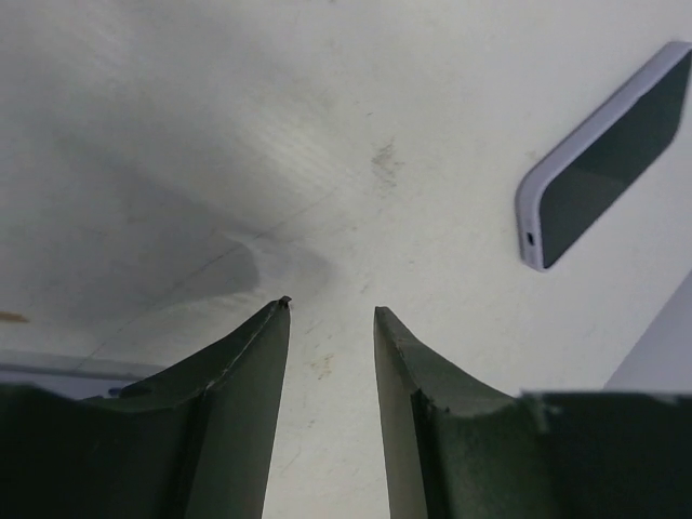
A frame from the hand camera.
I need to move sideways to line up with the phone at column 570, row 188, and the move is 5.1 in right.
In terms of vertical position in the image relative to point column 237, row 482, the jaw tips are further up.
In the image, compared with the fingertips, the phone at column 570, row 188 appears higher.
